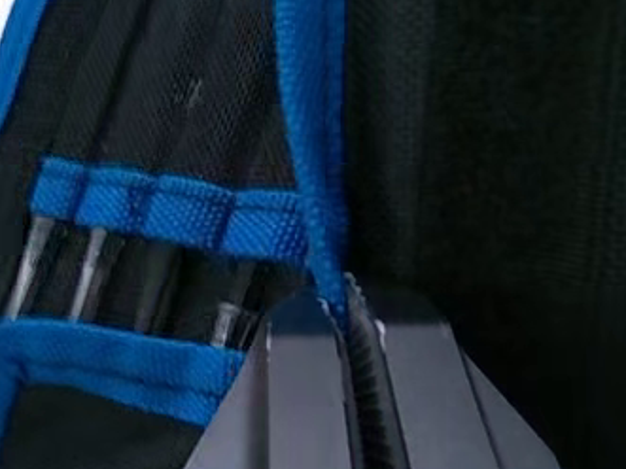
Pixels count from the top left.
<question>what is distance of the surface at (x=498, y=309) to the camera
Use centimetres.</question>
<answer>9.4 centimeters</answer>
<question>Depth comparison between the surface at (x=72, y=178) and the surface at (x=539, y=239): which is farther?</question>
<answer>The surface at (x=72, y=178)</answer>
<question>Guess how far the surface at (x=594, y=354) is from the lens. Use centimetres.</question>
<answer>8.9 centimeters</answer>
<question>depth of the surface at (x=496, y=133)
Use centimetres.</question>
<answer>9.8 centimeters</answer>
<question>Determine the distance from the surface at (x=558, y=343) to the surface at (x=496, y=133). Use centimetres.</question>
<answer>2.8 centimeters</answer>
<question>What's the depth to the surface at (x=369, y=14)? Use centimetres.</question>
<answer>10.6 centimeters</answer>
